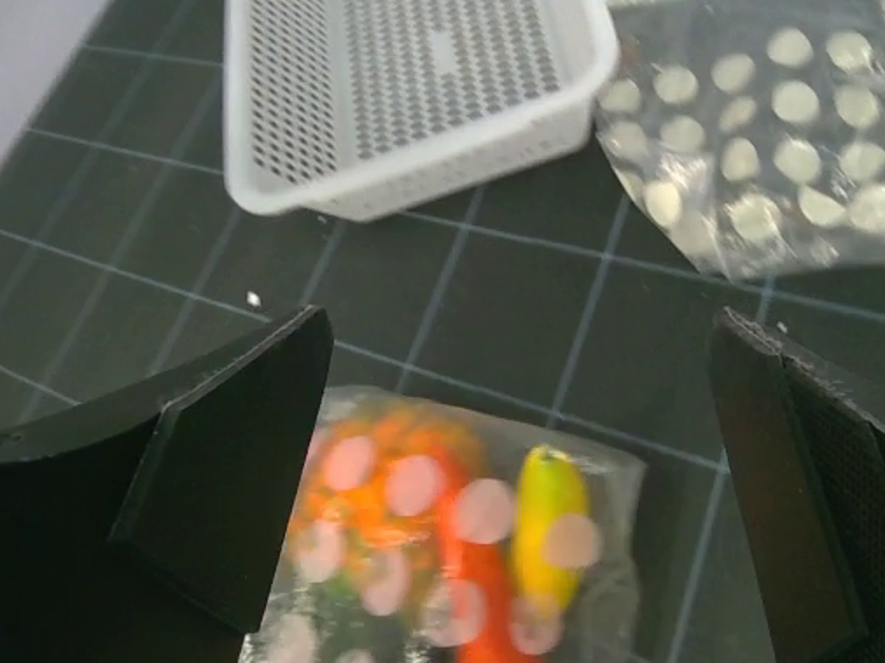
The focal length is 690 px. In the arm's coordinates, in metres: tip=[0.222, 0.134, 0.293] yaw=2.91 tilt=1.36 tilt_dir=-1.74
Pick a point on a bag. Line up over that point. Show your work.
Bag: at (460, 536)
Going straight down, the gripper lands at: (673, 492)
Gap right in the image ≈ -0.081 m
Gap up in the image ≈ -0.029 m
Image right, in the arm's axes = (cos(yaw), sin(yaw)) = (cos(2.91), sin(2.91)) = (-0.973, 0.230)
Image up, in the arm's axes = (-sin(yaw), cos(yaw)) = (-0.230, -0.973)
Move = gap right * image right + gap up * image up = -0.081 * (-0.973, 0.230) + (-0.029) * (-0.230, -0.973) = (0.085, 0.010) m
Goal = tip + move = (0.222, 0.134) + (0.085, 0.010) = (0.307, 0.144) m
Distance to move = sqrt(0.085^2 + 0.010^2) = 0.086 m
Lined up already (within 0.02 m)? 0.086 >= 0.02, so no
